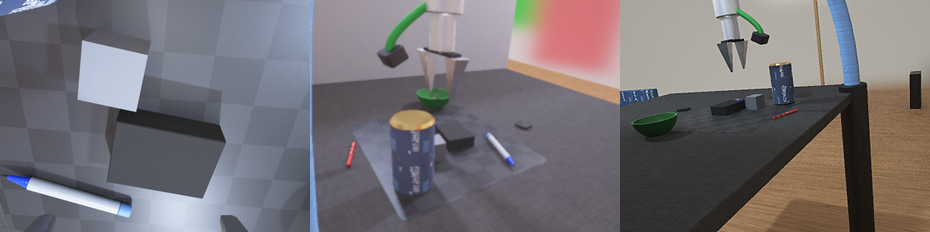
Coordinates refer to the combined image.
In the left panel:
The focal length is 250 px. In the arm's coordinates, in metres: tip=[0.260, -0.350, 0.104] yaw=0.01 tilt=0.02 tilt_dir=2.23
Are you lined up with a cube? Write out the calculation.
Cube: at (112, 69)
Where the gripper would land: (151, 94)
Offset right in the image ≈ -0.021 m
Offset up in the image ≈ 0.034 m
Image right, in the arm's axes = (cos(yaw), sin(yaw)) = (cos(0.01), sin(0.01)) = (1.000, 0.010)
Image up, in the arm's axes = (-sin(yaw), cos(yaw)) = (-0.010, 1.000)
Move = offset right × image right + offset up × image up = -0.021 × (1.000, 0.010) + 0.034 × (-0.010, 1.000) = (-0.021, 0.034) m
Target = tip + move = (0.260, -0.350) + (-0.021, 0.034) = (0.239, -0.316) m
Length of the move = √((-0.021)² + 0.034²) = 0.040 m
Lined up (within 0.02 m)? 0.040 ≥ 0.02, so no
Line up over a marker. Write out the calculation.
Marker: at (71, 194)
Where the gripper would land: (151, 94)
Offset right in the image ≈ -0.078 m
Offset up in the image ≈ -0.100 m
Image right, in the arm's axes = (cos(yaw), sin(yaw)) = (cos(0.01), sin(0.01)) = (1.000, 0.010)
Image up, in the arm's axes = (-sin(yaw), cos(yaw)) = (-0.010, 1.000)
Move = offset right × image right + offset up × image up = -0.078 × (1.000, 0.010) + (-0.100) × (-0.010, 1.000) = (-0.077, -0.101) m
Target = tip + move = (0.260, -0.350) + (-0.077, -0.101) = (0.183, -0.451) m
Length of the move = √((-0.077)² + (-0.101)²) = 0.127 m
Lined up already (within 0.02 m)? 0.127 ≥ 0.02, so no
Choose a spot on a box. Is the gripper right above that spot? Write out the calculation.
Box: at (164, 152)
Where the gripper would land: (151, 94)
Offset right in the image ≈ 0.011 m
Offset up in the image ≈ -0.037 m
Image right, in the arm's axes = (cos(yaw), sin(yaw)) = (cos(0.01), sin(0.01)) = (1.000, 0.010)
Image up, in the arm's axes = (-sin(yaw), cos(yaw)) = (-0.010, 1.000)
Move = offset right × image right + offset up × image up = 0.011 × (1.000, 0.010) + (-0.037) × (-0.010, 1.000) = (0.011, -0.037) m
Target = tip + move = (0.260, -0.350) + (0.011, -0.037) = (0.271, -0.387) m
Length of the move = √(0.011² + (-0.037)²) = 0.039 m
Lined up (within 0.02 m)? 0.039 ≥ 0.02, so no
